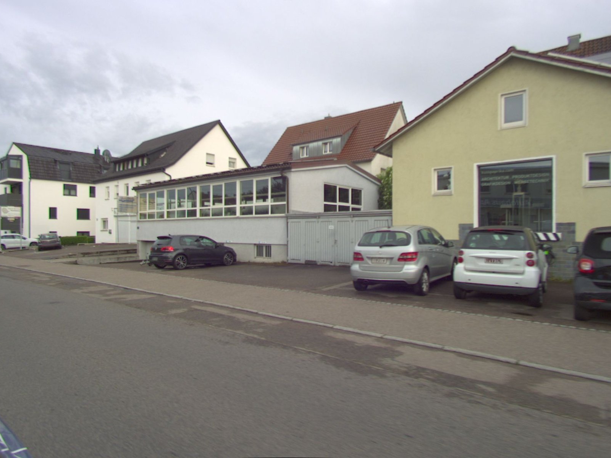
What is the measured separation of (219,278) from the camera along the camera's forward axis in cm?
1321

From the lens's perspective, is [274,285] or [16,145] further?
[16,145]

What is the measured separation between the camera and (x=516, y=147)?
1135 centimetres

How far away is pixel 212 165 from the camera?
123 feet

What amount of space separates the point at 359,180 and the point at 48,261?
20.5m

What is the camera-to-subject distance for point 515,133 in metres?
11.4

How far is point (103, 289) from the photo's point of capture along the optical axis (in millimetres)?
11611

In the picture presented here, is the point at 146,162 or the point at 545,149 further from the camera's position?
the point at 146,162

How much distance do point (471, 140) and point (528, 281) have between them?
603 cm

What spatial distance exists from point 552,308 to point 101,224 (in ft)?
142

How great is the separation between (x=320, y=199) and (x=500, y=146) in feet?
29.6

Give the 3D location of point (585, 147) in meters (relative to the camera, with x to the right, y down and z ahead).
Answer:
(7.40, -2.09, 10.39)

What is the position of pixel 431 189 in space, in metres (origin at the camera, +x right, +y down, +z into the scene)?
(4.18, -1.28, 12.85)

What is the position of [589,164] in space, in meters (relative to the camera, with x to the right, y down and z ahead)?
(7.55, -1.67, 10.44)

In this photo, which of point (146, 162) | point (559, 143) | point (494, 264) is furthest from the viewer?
point (146, 162)

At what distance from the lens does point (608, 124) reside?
10.1 metres

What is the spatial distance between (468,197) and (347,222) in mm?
4563

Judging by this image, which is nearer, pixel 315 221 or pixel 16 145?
pixel 315 221

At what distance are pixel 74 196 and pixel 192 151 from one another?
2683 centimetres

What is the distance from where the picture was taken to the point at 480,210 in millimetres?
12201

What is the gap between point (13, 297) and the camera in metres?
9.91

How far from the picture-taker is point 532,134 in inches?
437

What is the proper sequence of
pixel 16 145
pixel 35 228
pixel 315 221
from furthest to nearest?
pixel 16 145
pixel 35 228
pixel 315 221
